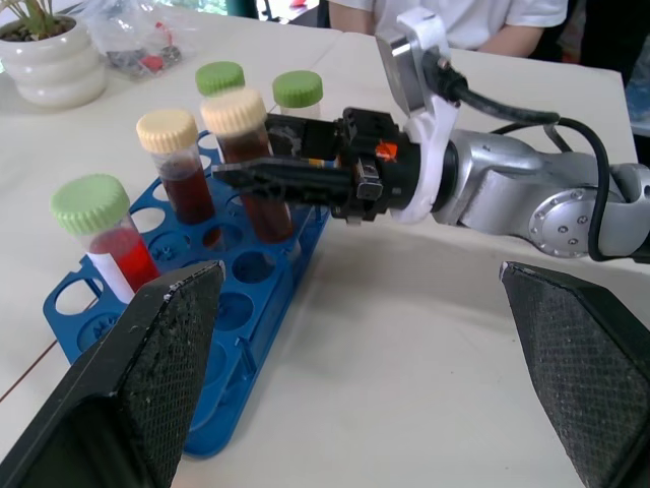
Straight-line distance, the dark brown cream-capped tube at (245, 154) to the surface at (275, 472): 17.5 cm.
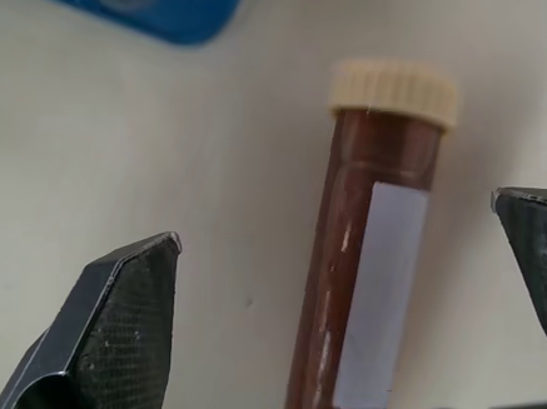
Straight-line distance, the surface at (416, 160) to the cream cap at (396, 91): 1.8 cm.
